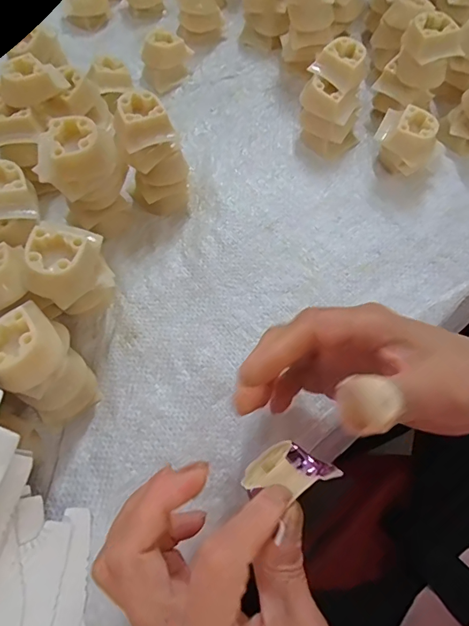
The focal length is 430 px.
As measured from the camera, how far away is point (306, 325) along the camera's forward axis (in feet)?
0.637

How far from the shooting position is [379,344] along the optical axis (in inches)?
7.57

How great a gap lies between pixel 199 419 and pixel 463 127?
0.324m

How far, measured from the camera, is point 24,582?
22.3 cm

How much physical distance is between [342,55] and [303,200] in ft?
0.398

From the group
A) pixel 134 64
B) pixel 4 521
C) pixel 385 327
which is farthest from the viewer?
pixel 134 64

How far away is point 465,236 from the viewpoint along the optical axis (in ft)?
1.103

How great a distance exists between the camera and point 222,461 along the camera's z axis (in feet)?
0.863

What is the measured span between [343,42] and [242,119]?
10.3 cm

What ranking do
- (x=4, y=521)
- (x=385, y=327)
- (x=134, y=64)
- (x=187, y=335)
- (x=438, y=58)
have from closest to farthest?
(x=385, y=327) → (x=4, y=521) → (x=187, y=335) → (x=438, y=58) → (x=134, y=64)

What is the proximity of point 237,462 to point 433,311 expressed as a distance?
0.176 m

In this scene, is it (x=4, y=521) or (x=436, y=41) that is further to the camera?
(x=436, y=41)

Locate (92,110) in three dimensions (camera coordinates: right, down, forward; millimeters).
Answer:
(-113, -160, 337)

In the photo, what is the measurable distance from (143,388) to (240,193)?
178 millimetres

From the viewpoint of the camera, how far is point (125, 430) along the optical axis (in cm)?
27.1

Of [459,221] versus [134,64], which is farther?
[134,64]

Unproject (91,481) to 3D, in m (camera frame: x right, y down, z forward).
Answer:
(-0.087, 0.102, 0.257)

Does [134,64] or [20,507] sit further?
[134,64]

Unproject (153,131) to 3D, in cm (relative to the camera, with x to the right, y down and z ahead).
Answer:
(-5.6, -12.6, 29.6)

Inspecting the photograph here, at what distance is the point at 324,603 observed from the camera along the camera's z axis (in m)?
0.379

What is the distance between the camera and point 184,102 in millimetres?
406

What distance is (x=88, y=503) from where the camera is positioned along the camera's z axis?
0.251m
